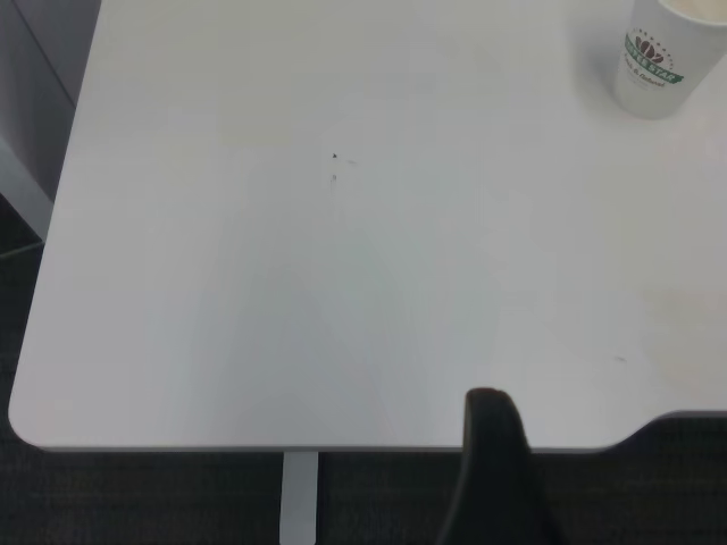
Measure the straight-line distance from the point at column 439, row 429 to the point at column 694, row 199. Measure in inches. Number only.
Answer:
10.8
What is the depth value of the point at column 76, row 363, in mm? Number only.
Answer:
500
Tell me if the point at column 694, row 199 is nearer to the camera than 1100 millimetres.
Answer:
yes
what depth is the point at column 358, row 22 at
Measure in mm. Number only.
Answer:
635
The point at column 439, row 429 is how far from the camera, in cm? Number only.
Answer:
47.4
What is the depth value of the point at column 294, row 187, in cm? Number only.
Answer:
56.1
